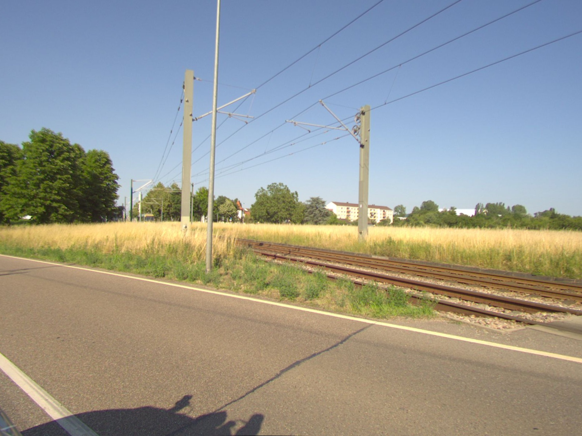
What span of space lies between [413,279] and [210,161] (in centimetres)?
571

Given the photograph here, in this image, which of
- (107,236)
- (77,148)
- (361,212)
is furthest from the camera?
(77,148)

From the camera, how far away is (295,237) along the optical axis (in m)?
22.9

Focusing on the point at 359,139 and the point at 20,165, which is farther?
the point at 20,165

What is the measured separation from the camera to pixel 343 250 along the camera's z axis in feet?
60.7

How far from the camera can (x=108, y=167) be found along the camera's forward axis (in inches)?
1691

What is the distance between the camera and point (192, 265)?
1002 cm

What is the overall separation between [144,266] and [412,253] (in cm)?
1024

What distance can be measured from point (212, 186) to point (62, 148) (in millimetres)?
35901

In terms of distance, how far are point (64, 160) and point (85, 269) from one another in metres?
33.6

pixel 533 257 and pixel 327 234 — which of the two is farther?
pixel 327 234

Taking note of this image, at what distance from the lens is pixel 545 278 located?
31.9 ft

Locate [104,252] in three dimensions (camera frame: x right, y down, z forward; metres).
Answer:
(-7.43, 1.35, 13.96)

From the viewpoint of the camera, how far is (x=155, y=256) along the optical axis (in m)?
12.0

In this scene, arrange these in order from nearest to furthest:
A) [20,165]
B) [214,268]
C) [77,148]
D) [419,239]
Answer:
[214,268] < [419,239] < [20,165] < [77,148]

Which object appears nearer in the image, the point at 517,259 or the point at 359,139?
the point at 517,259

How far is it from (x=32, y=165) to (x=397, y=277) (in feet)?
124

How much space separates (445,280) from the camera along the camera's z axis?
31.3 feet

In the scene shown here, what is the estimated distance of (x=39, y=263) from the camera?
1258 cm

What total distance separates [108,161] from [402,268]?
43.1 m

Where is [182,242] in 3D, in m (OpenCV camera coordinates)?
(-3.53, 0.77, 11.54)

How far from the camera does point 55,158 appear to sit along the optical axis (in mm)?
37220

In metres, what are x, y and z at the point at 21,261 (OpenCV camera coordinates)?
(-10.38, 1.62, 13.30)
